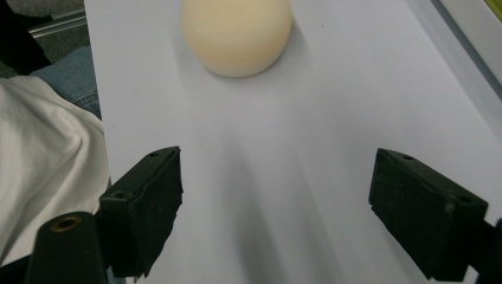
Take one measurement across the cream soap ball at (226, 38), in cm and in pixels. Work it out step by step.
Physical size ≈ 5.8 cm
Opposite edges: (185, 38), (287, 38)
Size in the image = 287 − 185 = 102 px
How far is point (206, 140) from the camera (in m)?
0.16
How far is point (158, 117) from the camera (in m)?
0.16
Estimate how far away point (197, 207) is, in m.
0.14
